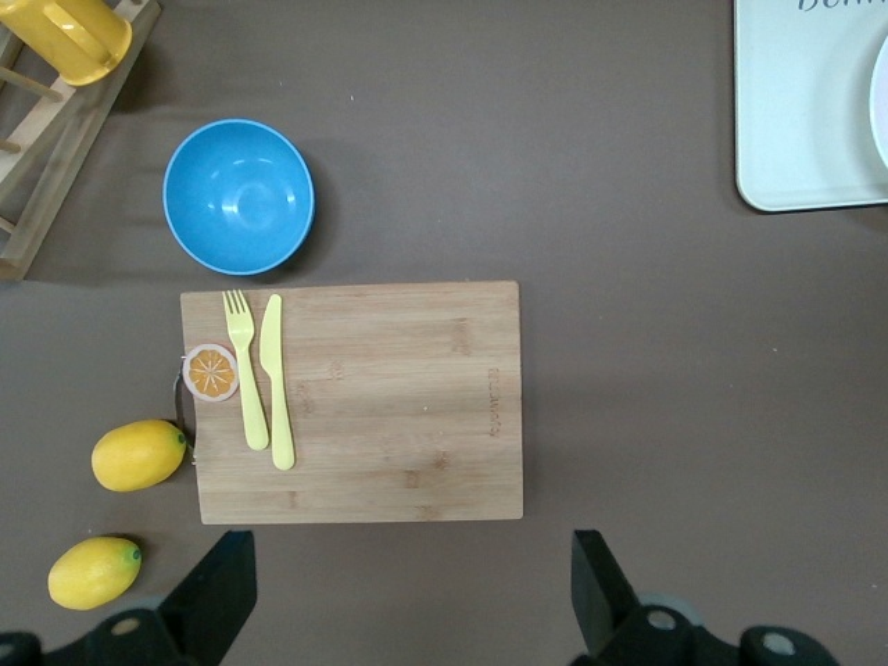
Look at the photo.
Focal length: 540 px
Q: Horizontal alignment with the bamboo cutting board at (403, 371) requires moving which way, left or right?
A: left
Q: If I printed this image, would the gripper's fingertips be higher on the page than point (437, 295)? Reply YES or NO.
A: NO.
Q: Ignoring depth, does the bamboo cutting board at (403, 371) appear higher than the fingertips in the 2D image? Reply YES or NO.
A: YES.
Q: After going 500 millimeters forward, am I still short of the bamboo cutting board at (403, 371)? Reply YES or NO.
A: NO.
